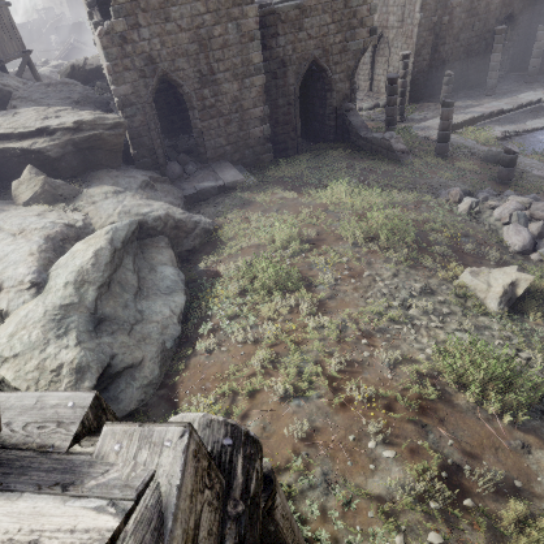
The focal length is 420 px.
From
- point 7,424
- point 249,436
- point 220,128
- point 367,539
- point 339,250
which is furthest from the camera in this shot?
point 220,128

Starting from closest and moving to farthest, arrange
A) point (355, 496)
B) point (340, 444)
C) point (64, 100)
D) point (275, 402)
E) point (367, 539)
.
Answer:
point (367, 539)
point (355, 496)
point (340, 444)
point (275, 402)
point (64, 100)

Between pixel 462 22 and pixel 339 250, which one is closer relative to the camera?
pixel 339 250

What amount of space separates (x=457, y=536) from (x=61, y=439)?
5.43 meters

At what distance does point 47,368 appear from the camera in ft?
21.9

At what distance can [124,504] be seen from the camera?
1.29 m

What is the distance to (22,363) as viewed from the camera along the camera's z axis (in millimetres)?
6675

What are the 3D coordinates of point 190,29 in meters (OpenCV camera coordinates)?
(-3.06, -9.01, 15.03)

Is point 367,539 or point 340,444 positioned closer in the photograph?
point 367,539

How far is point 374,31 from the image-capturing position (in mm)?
19124

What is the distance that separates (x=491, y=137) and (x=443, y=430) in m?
21.9

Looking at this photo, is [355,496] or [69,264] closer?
[355,496]

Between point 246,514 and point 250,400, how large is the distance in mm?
5674

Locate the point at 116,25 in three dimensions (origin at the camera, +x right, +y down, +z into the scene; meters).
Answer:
(-5.50, -8.68, 13.92)

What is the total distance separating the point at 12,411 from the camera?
1.83 meters

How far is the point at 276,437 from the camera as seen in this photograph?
659 centimetres

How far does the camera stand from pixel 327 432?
260 inches

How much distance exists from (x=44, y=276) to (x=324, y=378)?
627 cm

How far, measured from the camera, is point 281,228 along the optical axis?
516 inches

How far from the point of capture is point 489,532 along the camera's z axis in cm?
556

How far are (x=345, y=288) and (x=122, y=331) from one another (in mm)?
5108

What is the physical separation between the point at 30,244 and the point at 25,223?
4.12 feet

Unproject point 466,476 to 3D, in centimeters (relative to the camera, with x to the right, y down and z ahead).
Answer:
(261, 280, 612)
